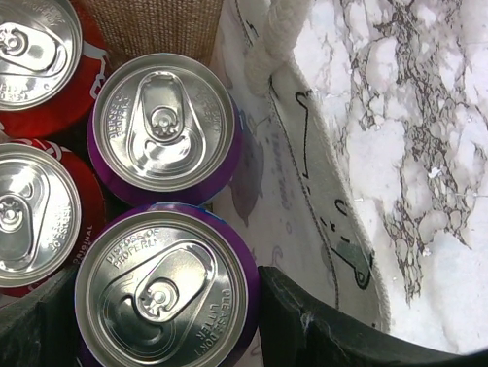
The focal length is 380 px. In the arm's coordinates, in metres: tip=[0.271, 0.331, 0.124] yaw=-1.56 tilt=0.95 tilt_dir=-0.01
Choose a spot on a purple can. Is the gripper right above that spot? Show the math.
Purple can: pixel (165, 130)
Where the gripper would land: (171, 272)
Gap right in the image ≈ -0.002 m
Gap up in the image ≈ 0.054 m
Image right, in the arm's axes = (cos(yaw), sin(yaw)) = (cos(-1.56), sin(-1.56)) = (0.011, -1.000)
Image up, in the arm's axes = (-sin(yaw), cos(yaw)) = (1.000, 0.011)
Move = gap right * image right + gap up * image up = -0.002 * (0.011, -1.000) + 0.054 * (1.000, 0.011) = (0.054, 0.003) m
Target = tip + move = (0.271, 0.331) + (0.054, 0.003) = (0.325, 0.334) m
Distance to move = sqrt(0.054^2 + 0.003^2) = 0.054 m
Lined up (within 0.02 m)? 0.054 >= 0.02, so no
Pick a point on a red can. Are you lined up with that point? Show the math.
Red can: pixel (27, 68)
Where the gripper would land: (171, 272)
Gap right in the image ≈ -0.055 m
Gap up in the image ≈ 0.078 m
Image right, in the arm's axes = (cos(yaw), sin(yaw)) = (cos(-1.56), sin(-1.56)) = (0.011, -1.000)
Image up, in the arm's axes = (-sin(yaw), cos(yaw)) = (1.000, 0.011)
Move = gap right * image right + gap up * image up = -0.055 * (0.011, -1.000) + 0.078 * (1.000, 0.011) = (0.077, 0.056) m
Target = tip + move = (0.271, 0.331) + (0.077, 0.056) = (0.348, 0.387) m
Distance to move = sqrt(0.077^2 + 0.056^2) = 0.095 m
Lined up (within 0.02 m)? 0.095 >= 0.02, so no
